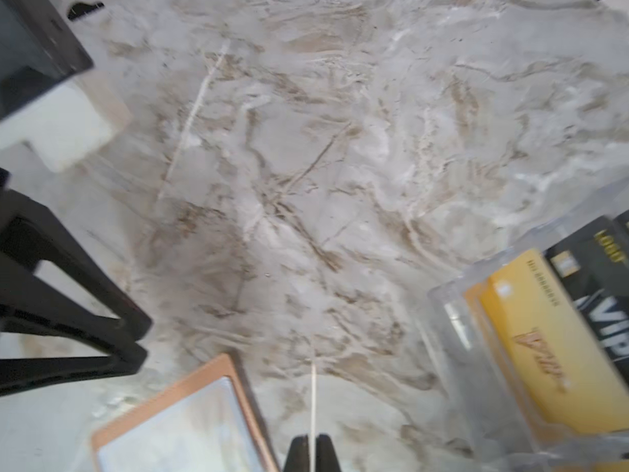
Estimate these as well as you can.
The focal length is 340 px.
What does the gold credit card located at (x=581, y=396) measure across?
4.2 cm.

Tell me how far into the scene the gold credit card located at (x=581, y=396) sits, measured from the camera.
17.2 cm.

